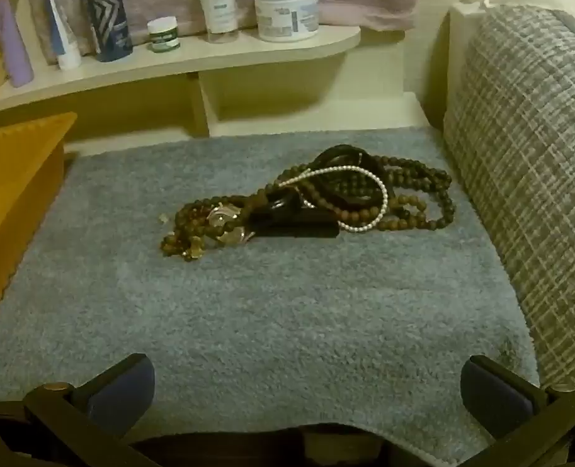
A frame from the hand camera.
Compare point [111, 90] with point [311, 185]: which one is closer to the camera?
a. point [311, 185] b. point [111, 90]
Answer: a
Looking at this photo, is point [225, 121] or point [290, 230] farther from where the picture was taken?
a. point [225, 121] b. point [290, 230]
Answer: a
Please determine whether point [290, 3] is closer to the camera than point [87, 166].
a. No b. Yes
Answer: b
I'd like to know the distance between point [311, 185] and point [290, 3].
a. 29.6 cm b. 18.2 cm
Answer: b
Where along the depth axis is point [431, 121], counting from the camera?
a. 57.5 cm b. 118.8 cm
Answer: a
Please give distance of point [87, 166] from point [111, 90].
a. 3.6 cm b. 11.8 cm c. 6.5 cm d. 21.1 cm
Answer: b
